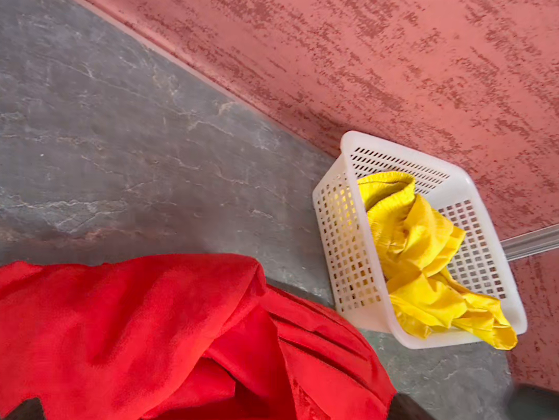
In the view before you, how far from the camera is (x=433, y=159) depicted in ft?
2.046

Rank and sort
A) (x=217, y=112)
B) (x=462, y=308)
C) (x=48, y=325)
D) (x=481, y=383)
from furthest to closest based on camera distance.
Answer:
(x=481, y=383) > (x=217, y=112) > (x=462, y=308) > (x=48, y=325)

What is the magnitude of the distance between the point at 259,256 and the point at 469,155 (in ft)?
1.407

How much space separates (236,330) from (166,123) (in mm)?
269

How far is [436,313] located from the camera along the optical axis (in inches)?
17.98

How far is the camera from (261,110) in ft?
1.909

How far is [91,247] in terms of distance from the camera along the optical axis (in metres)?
0.321

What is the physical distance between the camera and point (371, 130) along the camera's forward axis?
631mm

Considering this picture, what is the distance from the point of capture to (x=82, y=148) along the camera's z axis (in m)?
0.351

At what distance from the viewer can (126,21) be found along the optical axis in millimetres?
476

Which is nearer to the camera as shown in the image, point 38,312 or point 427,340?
point 38,312

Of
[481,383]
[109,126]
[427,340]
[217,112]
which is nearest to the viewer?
[109,126]

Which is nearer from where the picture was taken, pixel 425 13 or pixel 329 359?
pixel 329 359

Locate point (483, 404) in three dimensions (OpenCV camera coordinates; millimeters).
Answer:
(333, 306, 663)

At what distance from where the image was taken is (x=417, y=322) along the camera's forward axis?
1.497 feet

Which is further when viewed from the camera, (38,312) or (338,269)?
(338,269)

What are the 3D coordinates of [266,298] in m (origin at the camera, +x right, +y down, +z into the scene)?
(-0.018, 0.092, 0.394)

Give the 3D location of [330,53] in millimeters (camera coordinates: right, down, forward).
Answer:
(65, -203, 515)

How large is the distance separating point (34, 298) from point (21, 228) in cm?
11.4

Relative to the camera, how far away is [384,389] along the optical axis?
0.438 m

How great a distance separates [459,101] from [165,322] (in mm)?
527

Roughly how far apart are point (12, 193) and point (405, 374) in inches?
22.06

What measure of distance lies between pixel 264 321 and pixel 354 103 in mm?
393
